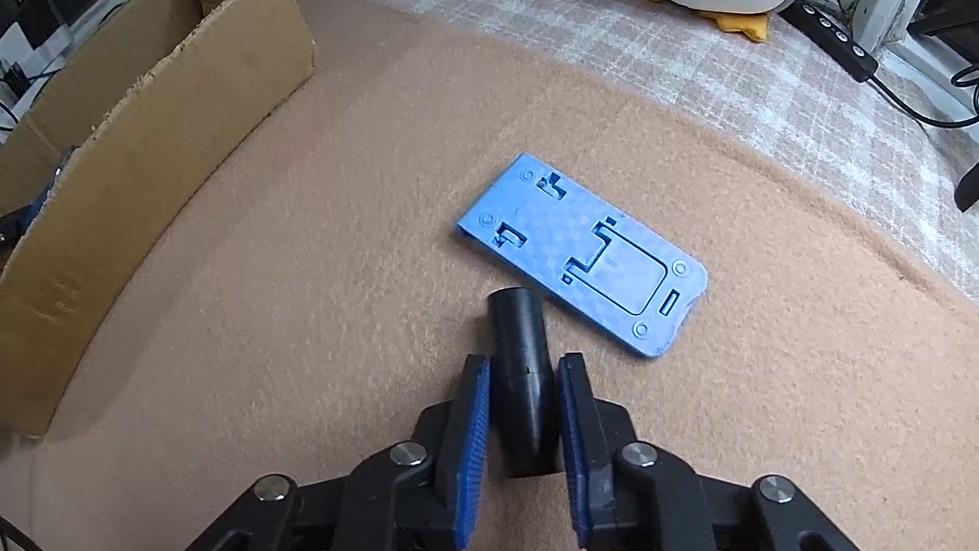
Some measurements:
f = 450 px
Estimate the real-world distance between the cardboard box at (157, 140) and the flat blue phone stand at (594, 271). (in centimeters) The distance is about 17.5 cm.
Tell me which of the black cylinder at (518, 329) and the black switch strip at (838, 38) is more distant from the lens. The black switch strip is the more distant one.
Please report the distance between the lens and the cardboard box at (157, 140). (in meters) It's roughly 0.131 m from the lens.
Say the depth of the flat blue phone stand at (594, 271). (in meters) The flat blue phone stand at (594, 271) sits about 0.136 m away.
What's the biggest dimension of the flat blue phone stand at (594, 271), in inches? I'd put the flat blue phone stand at (594, 271) at 3.0 in.
